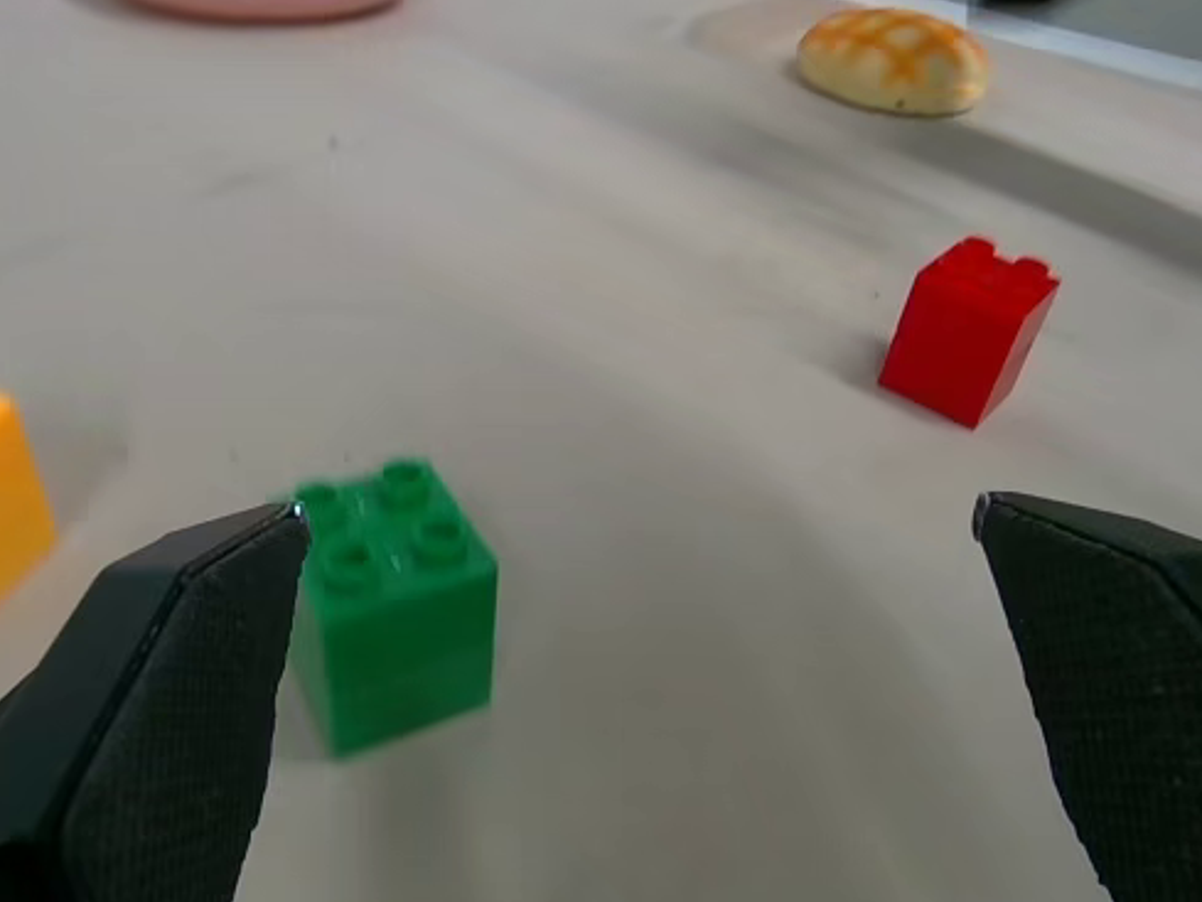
End to end, the yellow bun located at (895, 60) spans about 93 millimetres.
